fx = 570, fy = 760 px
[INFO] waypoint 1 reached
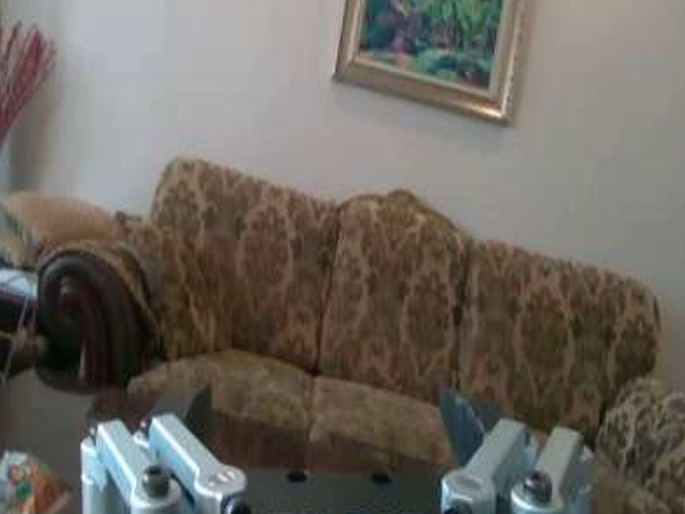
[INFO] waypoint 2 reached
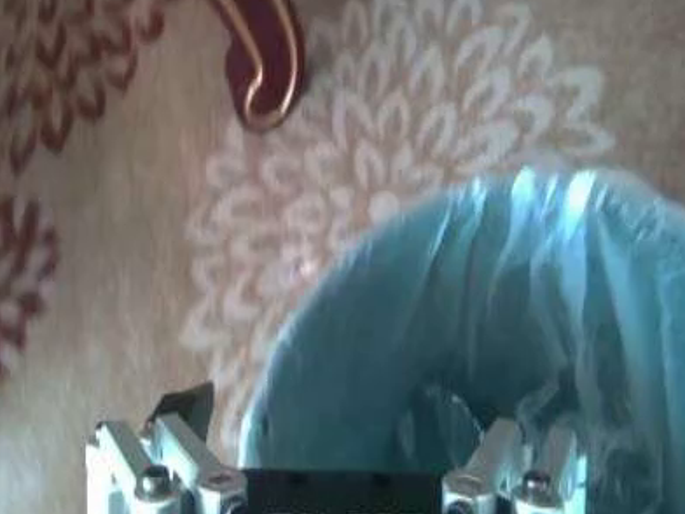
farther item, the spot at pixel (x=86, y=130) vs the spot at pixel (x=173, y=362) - the spot at pixel (x=86, y=130)
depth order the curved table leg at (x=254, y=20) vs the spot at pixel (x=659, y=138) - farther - the curved table leg at (x=254, y=20)
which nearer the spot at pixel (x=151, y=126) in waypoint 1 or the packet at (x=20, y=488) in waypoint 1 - the packet at (x=20, y=488) in waypoint 1
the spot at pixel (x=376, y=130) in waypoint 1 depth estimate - 2.57 m
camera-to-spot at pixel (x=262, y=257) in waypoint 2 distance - 0.57 m
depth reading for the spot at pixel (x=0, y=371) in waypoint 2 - 0.60 m
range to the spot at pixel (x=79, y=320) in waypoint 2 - 0.60 m
